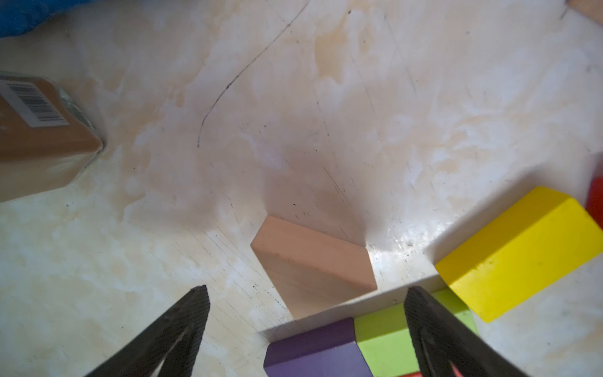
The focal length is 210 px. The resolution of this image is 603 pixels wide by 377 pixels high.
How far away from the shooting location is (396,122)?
0.099 metres

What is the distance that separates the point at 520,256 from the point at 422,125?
0.230 ft

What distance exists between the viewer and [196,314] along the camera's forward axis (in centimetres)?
9.3

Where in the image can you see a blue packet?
(26, 13)

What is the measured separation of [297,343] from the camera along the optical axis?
0.434ft

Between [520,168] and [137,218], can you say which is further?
[137,218]

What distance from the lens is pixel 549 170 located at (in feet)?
0.321

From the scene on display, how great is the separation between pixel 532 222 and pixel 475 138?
1.62 inches

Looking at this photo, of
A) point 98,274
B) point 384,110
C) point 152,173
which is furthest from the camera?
point 98,274

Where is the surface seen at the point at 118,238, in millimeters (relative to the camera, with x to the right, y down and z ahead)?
(-117, 34, 133)

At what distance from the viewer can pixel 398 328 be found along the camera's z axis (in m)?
0.113

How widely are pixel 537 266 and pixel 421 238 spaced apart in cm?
4.7

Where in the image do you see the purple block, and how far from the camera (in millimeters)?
[313, 352], 123 millimeters

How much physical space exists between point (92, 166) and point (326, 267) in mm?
143

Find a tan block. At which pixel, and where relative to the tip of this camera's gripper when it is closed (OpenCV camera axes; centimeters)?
(313, 264), offset (0.5, -1.6, -0.3)

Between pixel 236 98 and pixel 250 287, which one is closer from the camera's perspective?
pixel 236 98

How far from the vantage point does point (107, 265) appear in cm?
14.0

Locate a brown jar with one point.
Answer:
[42,140]

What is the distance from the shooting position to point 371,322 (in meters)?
0.123

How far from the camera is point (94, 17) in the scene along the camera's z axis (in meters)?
0.101

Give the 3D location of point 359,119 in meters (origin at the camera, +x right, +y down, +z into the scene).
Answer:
(0.027, -0.028, 0.101)
